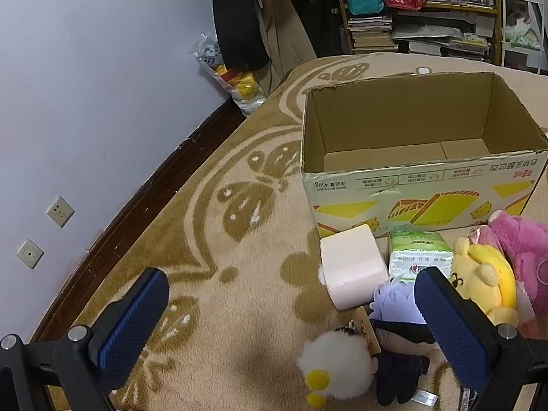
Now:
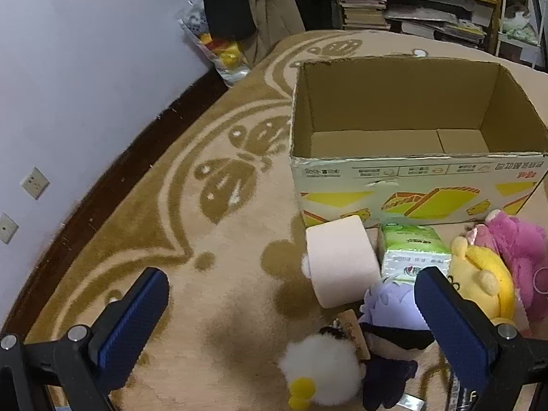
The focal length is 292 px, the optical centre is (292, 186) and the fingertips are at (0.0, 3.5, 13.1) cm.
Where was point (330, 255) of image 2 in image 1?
[342, 261]
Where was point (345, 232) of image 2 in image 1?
[355, 239]
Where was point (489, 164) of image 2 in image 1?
[482, 167]
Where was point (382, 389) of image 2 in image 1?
[394, 382]
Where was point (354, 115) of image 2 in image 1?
[361, 134]
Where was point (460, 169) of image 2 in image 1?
[456, 174]
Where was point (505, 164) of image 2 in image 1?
[499, 165]
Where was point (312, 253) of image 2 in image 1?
[326, 261]
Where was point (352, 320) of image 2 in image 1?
[363, 317]
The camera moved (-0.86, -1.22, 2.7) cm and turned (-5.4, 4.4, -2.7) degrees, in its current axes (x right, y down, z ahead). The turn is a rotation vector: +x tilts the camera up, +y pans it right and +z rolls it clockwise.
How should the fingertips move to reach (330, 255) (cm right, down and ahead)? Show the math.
Match in image 1: (342, 261)
Lens distortion: small
With the camera's turn undone = (342, 261) rotated by (5.4, -4.4, 2.7) degrees = (316, 233)
Shift in y = 233 − 255 = -22 px
Pixels from centre = 233 − 186 = 47 px
Depth = (focal length × move down − pixels from centre × move ahead) ÷ shift = (292 × (-1.22) − 47 × 2.7) ÷ (-22) = (-356.24 − 126.9) ÷ (-22) = -483.14 ÷ (-22) = 22.0 cm
Right of the camera = (x − centre x) × depth ÷ focal length = (330 − 292) × 22.0 ÷ 292 = 2.9 cm
Down from the camera = (y − centre y) × depth ÷ focal length = (255 − 186) × 22.0 ÷ 292 = 5.2 cm
From the fingertips = (right, down, depth) − fingertips = (2.9, 5.2, 22.0) − (0.0, 3.5, 13.1) = (2.9, 1.7, 8.9) cm
Would closing now pinch that exact spot? no
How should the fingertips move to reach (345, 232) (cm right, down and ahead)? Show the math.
Match in image 1: (355, 239)
Lens distortion: small
With the camera's turn undone = (355, 239) rotated by (5.4, -4.4, 2.7) degrees = (329, 213)
Shift in y = 213 − 232 = -19 px
Pixels from centre = 213 − 186 = 27 px
Depth = (focal length × move down − pixels from centre × move ahead) ÷ shift = (292 × (-1.22) − 27 × 2.7) ÷ (-19) = (-356.24 − 72.9) ÷ (-19) = -429.14 ÷ (-19) = 22.6 cm
Right of the camera = (x − centre x) × depth ÷ focal length = (345 − 292) × 22.6 ÷ 292 = 4.1 cm
Down from the camera = (y − centre y) × depth ÷ focal length = (232 − 186) × 22.6 ÷ 292 = 3.6 cm
From the fingertips = (right, down, depth) − fingertips = (4.1, 3.6, 22.6) − (0.0, 3.5, 13.1) = (4.1, 0.1, 9.5) cm
Would closing now pinch that exact spot? no
